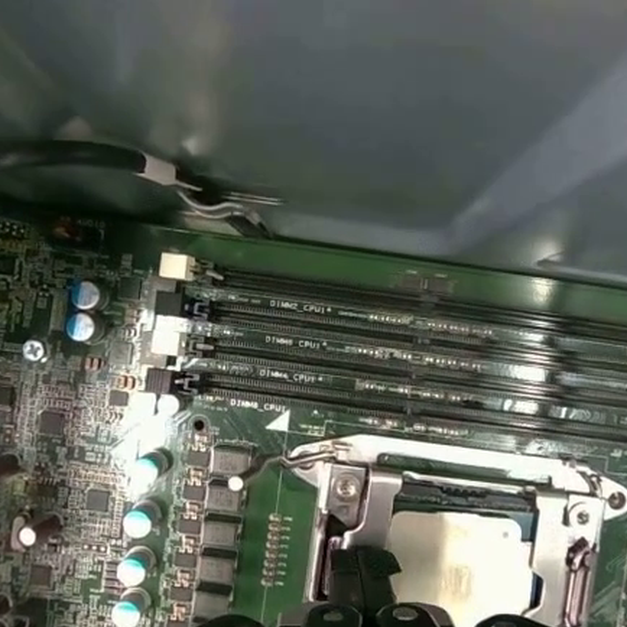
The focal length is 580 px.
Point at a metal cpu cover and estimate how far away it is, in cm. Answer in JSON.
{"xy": [512, 549], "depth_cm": 16.4}
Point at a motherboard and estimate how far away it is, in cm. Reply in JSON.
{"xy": [187, 412], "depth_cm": 16.8}
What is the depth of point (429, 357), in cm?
16.8
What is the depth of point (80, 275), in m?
0.167
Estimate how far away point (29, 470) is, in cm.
16.7
